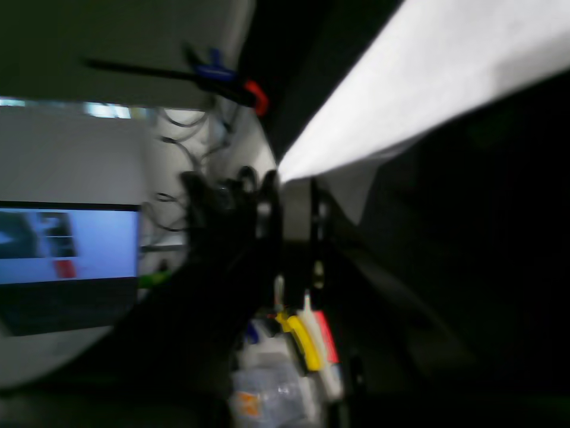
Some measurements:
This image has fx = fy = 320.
Q1. Which is the more faraway one, point (326, 85) or point (32, 22)?
Options: point (32, 22) | point (326, 85)
A1. point (32, 22)

Q2. Need depth of point (57, 28) from the camera.
Options: 870mm | 472mm | 1604mm | 256mm
A2. 472mm

Q3. Estimate the distance from the camera to point (491, 310).
Options: 110mm | 215mm | 57mm | 420mm
A3. 215mm

Q4. What's the range from the camera to point (91, 283)?
Options: 910mm | 1708mm | 6021mm | 3207mm
A4. 910mm

